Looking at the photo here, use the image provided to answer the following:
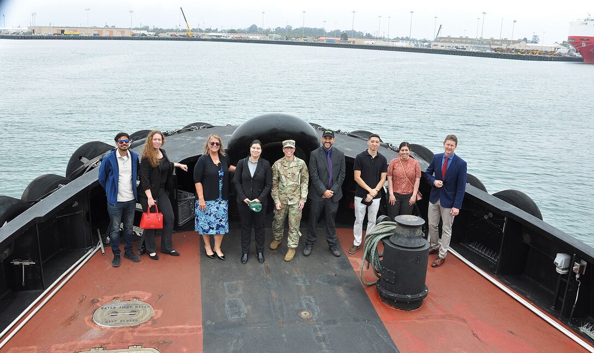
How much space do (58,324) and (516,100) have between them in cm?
5062

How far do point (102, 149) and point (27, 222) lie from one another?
6.21 m

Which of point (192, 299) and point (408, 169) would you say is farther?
point (408, 169)

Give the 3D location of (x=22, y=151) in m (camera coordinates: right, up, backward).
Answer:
(-13.36, 1.21, -23.39)

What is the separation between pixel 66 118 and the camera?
104ft

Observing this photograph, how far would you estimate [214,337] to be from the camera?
4785 millimetres

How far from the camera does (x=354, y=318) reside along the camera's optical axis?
521 cm

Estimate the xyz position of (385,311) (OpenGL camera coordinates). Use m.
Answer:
(0.99, -1.50, -5.36)

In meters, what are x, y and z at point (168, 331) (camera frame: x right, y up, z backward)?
(-1.30, -1.57, -4.88)

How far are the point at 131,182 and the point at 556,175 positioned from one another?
2189 centimetres

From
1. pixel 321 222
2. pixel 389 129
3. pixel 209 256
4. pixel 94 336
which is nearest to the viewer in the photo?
pixel 94 336

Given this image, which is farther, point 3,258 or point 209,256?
point 209,256

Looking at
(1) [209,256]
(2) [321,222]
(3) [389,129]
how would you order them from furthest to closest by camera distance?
1. (3) [389,129]
2. (2) [321,222]
3. (1) [209,256]

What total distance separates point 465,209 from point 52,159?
67.4ft

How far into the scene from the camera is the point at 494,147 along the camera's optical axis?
2802 centimetres

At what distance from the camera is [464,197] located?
7.06m

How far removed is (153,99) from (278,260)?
37531 mm

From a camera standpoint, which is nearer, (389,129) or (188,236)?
(188,236)

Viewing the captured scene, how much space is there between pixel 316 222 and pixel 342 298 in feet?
4.69

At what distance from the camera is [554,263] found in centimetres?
533

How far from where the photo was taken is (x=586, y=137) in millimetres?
31844

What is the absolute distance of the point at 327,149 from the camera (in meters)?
6.43

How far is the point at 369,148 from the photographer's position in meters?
6.47
